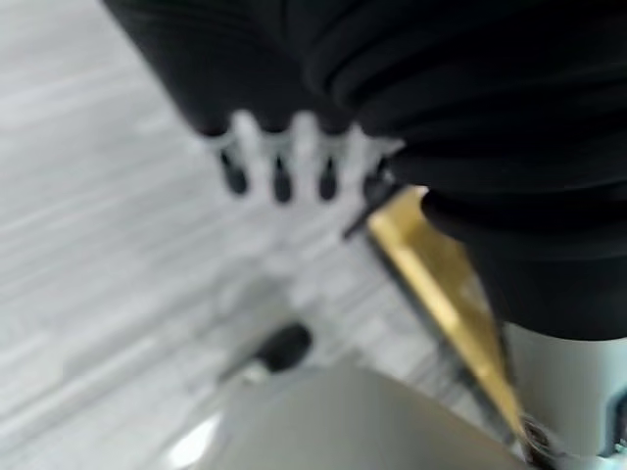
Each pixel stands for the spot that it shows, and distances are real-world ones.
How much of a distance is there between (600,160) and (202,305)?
1.928ft

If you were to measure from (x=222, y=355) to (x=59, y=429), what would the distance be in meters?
0.258

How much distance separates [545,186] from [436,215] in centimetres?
3.4

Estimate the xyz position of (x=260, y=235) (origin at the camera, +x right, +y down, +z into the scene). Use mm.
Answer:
(-125, -36, 639)

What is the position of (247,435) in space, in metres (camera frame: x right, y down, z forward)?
(-0.031, 0.078, 0.131)

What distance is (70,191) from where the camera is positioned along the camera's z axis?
585 mm

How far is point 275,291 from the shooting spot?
1.993 feet

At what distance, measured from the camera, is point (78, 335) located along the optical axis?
51.6cm

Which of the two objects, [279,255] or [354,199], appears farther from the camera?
[354,199]

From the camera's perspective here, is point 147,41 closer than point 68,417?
Yes

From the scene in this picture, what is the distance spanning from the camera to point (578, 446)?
0.130 m

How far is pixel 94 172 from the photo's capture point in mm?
605

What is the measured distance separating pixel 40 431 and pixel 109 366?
0.125 meters

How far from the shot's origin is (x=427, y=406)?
0.130m

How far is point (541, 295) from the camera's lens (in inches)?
4.11

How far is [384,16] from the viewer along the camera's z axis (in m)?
0.057

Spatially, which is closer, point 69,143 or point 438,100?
point 438,100

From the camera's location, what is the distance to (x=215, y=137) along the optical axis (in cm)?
11.9

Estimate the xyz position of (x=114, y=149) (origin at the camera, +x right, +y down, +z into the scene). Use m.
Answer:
(-0.420, -0.211, 0.628)

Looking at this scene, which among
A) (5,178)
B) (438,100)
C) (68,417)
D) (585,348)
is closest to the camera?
(438,100)

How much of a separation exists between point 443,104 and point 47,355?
669 millimetres

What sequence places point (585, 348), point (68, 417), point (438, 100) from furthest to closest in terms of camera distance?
point (68, 417), point (585, 348), point (438, 100)

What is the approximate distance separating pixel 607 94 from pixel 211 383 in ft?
1.939
